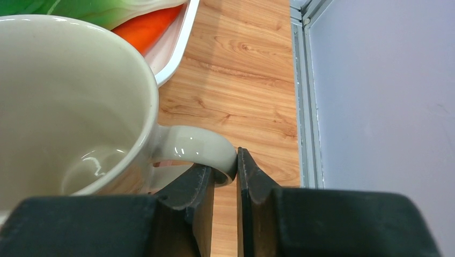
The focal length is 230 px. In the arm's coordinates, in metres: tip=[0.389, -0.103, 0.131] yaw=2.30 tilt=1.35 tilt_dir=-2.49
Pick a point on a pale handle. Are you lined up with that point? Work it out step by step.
Pale handle: at (188, 144)
Going straight down, the gripper lands at: (216, 154)
Gap right in the picture ≈ -0.024 m
Gap up in the picture ≈ -0.008 m (measured in the arm's xy plane; from this camera angle, the point appears above the landing spot)
Picture right, in the arm's axes = (cos(yaw), sin(yaw)) = (cos(2.30), sin(2.30)) = (-0.666, 0.746)
Picture up, in the arm's axes = (-sin(yaw), cos(yaw)) = (-0.746, -0.666)
Move = gap right × picture right + gap up × picture up = -0.024 × (-0.666, 0.746) + (-0.008) × (-0.746, -0.666) = (0.022, -0.013) m
New position = tip + move = (0.389, -0.103) + (0.022, -0.013) = (0.411, -0.116) m
Distance to move = √(0.022² + (-0.013)²) = 0.026 m
Lined up (within 0.02 m)? 0.026 ≥ 0.02, so no
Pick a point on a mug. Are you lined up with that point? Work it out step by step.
Mug: at (84, 139)
Going straight down, the gripper lands at: (216, 154)
Gap right in the picture ≈ -0.086 m
Gap up in the picture ≈ 0.012 m
Picture right, in the arm's axes = (cos(yaw), sin(yaw)) = (cos(2.30), sin(2.30)) = (-0.666, 0.746)
Picture up, in the arm's axes = (-sin(yaw), cos(yaw)) = (-0.746, -0.666)
Move = gap right × picture right + gap up × picture up = -0.086 × (-0.666, 0.746) + 0.012 × (-0.746, -0.666) = (0.048, -0.072) m
New position = tip + move = (0.389, -0.103) + (0.048, -0.072) = (0.437, -0.175) m
Distance to move = √(0.048² + (-0.072)²) = 0.087 m
Lined up (within 0.02 m)? 0.087 ≥ 0.02, so no
